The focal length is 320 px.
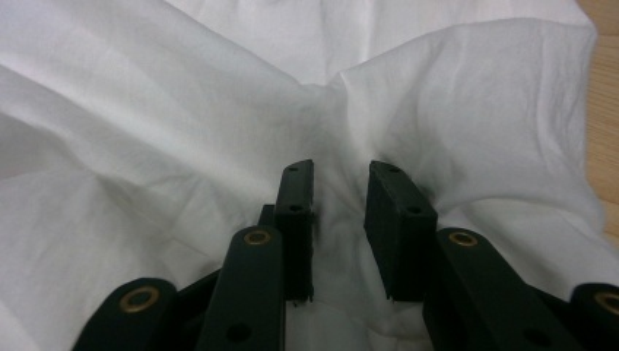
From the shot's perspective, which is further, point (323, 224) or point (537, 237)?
point (323, 224)

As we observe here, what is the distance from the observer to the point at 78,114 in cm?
13.0

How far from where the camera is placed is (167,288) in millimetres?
61

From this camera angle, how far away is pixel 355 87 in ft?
0.419

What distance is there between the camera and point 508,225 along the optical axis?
0.304 feet

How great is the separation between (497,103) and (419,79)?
0.029 m

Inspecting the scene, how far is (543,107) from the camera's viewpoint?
0.115 metres

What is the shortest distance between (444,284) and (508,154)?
60mm

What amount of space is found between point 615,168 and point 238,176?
0.496 feet

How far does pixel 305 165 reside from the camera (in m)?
0.100

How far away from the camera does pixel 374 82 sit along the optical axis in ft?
0.416

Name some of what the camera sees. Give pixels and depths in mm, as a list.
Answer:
- cloth (183, 95): 132 mm

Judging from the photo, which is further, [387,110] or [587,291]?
[387,110]

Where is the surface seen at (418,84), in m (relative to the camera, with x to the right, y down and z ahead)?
(0.042, -0.035, 0.122)

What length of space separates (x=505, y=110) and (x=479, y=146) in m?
0.020

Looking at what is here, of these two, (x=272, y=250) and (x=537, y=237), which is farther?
(x=537, y=237)

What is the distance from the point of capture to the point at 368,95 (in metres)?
0.125

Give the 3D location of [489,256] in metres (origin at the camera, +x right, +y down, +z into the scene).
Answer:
(0.038, 0.017, 0.066)
